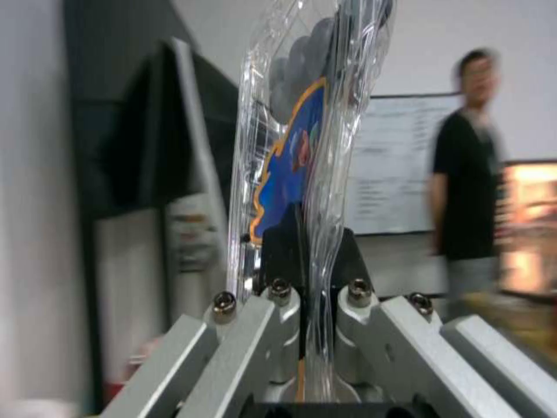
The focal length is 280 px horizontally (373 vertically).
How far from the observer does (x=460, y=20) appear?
225.5 centimetres

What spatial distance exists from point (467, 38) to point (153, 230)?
2584 mm

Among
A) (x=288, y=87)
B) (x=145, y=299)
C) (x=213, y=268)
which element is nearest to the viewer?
(x=288, y=87)

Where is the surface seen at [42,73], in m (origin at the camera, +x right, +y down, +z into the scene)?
(-0.569, -0.246, 0.658)

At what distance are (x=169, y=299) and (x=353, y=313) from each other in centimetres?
124.8

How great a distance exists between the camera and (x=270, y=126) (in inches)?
6.39

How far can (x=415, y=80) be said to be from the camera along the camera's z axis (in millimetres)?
2324

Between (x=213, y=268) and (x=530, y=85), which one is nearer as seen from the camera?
(x=213, y=268)

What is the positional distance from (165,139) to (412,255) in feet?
8.54

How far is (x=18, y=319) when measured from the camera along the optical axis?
610 mm

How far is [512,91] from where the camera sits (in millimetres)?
2288

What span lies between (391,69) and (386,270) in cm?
143.0

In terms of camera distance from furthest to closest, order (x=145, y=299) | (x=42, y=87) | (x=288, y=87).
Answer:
(x=145, y=299)
(x=42, y=87)
(x=288, y=87)

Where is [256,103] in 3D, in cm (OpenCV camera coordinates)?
(-1.5, -4.9, 16.9)

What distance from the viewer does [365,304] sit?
0.09 metres

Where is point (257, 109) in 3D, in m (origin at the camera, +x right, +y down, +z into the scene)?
(-0.014, -0.046, 0.169)

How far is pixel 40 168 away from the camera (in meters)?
0.65

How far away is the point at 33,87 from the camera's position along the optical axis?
0.64 meters

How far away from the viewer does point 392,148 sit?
2.43 m

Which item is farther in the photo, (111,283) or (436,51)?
(436,51)

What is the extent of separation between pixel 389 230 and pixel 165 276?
2.02 m

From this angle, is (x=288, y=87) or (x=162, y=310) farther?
(x=162, y=310)

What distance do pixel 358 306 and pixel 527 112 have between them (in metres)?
3.03
